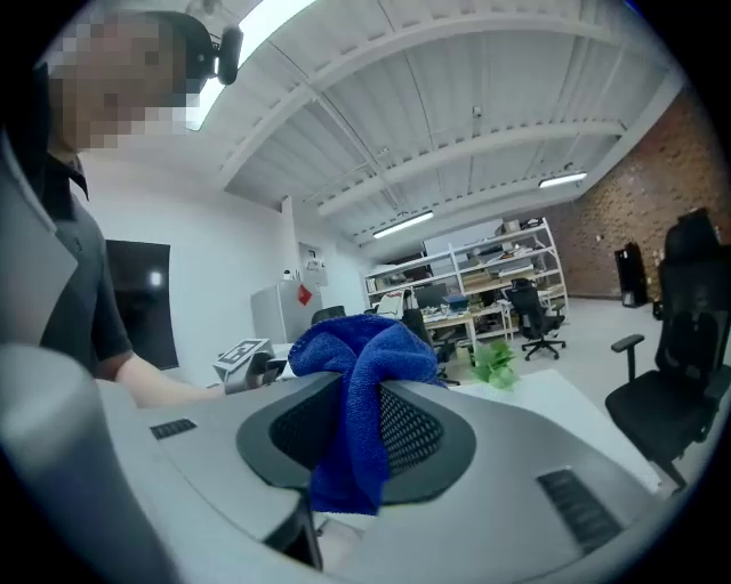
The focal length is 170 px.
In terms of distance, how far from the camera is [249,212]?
69.02 inches

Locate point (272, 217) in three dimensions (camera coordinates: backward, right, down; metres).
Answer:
(-2.053, -1.182, -0.953)

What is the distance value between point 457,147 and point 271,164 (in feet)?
7.434

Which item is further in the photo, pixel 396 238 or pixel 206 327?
pixel 396 238

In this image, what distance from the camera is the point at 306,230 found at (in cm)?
230.3

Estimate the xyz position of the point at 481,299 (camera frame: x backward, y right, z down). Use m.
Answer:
(-3.094, 2.452, 0.221)

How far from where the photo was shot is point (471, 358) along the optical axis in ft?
7.024

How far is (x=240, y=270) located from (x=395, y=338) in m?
1.934

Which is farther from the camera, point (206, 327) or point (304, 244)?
point (304, 244)

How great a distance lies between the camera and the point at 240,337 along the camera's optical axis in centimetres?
141.0

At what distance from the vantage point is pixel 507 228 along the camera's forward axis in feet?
7.980

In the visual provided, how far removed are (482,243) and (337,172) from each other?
2717mm

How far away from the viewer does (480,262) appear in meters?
2.832

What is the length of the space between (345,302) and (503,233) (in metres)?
3.175

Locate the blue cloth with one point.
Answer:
(364,354)

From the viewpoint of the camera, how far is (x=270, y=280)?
1.856m

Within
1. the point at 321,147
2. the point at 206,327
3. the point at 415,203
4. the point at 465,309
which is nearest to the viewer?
the point at 206,327

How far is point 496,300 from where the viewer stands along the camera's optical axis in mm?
2879
